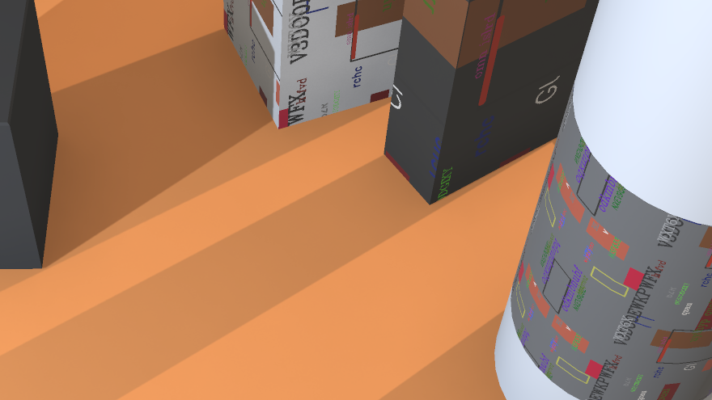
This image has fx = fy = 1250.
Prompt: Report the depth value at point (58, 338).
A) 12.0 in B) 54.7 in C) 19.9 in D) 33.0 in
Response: C) 19.9 in

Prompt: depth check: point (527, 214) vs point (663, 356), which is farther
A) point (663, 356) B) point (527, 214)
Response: B) point (527, 214)

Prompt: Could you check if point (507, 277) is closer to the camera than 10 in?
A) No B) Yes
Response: A) No

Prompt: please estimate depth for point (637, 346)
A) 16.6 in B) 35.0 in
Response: A) 16.6 in

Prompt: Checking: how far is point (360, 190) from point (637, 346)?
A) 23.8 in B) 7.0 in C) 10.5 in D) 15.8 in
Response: B) 7.0 in

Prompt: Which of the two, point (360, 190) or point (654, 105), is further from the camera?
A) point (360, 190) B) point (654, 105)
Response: A) point (360, 190)

